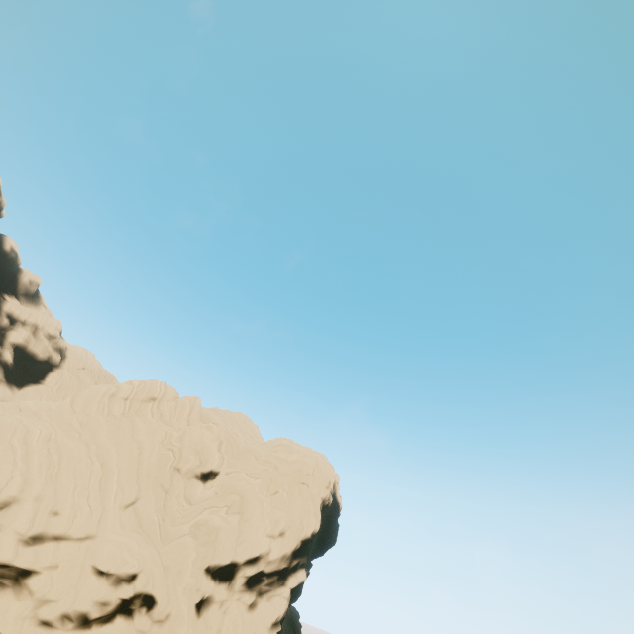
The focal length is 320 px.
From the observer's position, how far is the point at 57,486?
85.8ft

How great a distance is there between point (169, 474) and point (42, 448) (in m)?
11.6

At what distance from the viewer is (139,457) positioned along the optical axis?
110 feet

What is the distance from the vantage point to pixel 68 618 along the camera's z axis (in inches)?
878

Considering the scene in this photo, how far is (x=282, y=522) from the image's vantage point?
3084 cm

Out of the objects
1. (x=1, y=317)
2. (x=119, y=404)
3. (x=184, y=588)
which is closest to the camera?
(x=184, y=588)

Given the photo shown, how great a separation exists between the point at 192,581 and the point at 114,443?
628 inches

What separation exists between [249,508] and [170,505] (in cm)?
816

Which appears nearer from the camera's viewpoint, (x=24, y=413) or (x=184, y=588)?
(x=184, y=588)

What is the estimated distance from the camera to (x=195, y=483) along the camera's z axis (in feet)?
113

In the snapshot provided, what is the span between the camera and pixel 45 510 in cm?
2458

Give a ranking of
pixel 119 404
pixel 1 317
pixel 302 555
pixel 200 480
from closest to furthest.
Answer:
pixel 302 555 < pixel 200 480 < pixel 119 404 < pixel 1 317

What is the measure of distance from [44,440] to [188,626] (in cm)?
1958

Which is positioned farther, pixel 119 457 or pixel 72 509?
pixel 119 457

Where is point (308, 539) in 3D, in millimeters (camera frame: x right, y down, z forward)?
(-836, 22088, 31484)

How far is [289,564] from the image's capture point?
3016 cm

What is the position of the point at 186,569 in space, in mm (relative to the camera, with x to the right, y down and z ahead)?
(-10781, 20865, 26234)

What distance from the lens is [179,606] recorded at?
24406 mm

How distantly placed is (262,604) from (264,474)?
1071 centimetres

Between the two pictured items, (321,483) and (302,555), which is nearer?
(302,555)

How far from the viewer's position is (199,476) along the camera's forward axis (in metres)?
35.1

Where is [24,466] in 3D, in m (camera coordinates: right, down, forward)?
(-23.33, 11.88, 25.27)

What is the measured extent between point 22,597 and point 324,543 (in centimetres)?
2736
